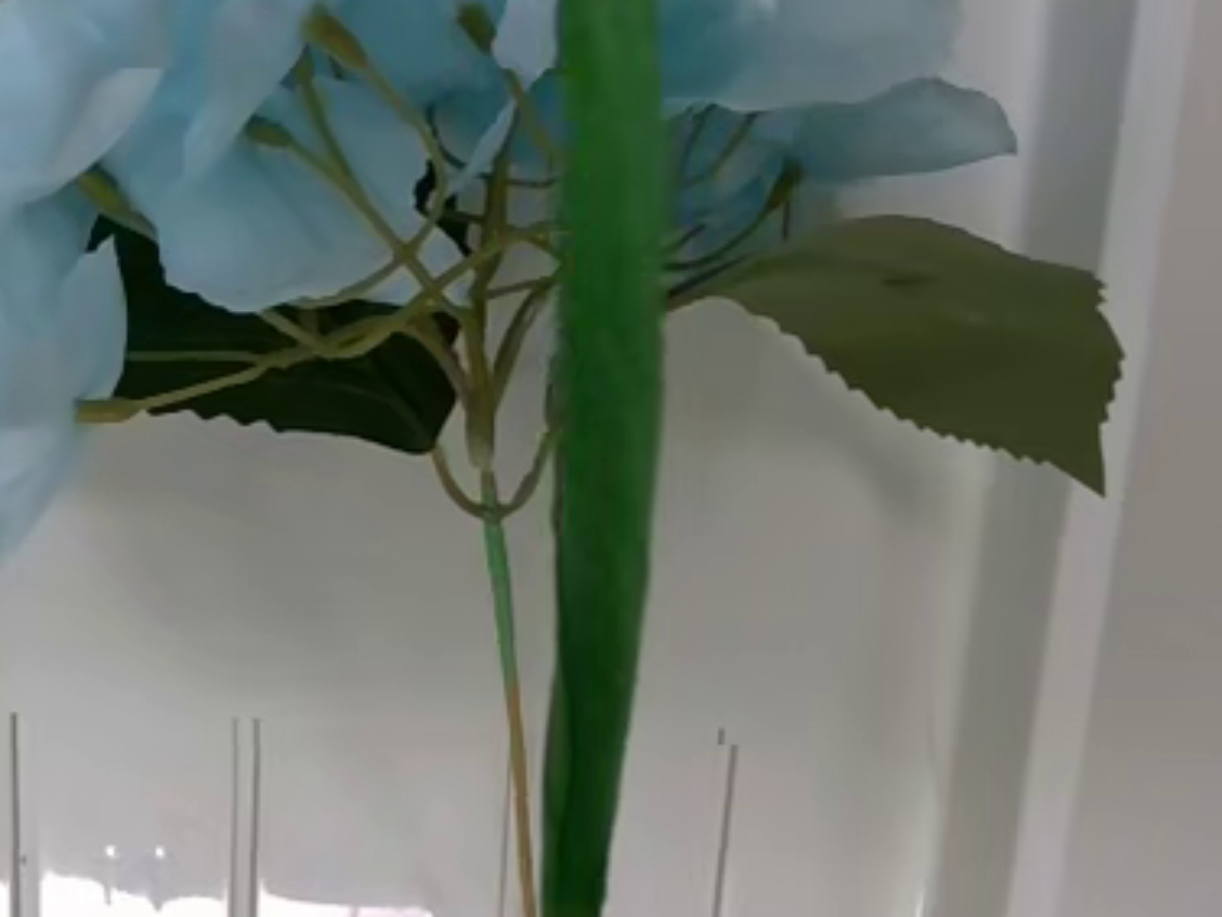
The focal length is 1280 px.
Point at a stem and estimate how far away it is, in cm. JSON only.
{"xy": [495, 547], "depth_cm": 27.3}
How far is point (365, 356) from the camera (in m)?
0.224
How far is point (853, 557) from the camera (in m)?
0.289
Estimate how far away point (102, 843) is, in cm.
28.1
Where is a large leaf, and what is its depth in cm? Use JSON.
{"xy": [944, 330], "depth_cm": 21.9}
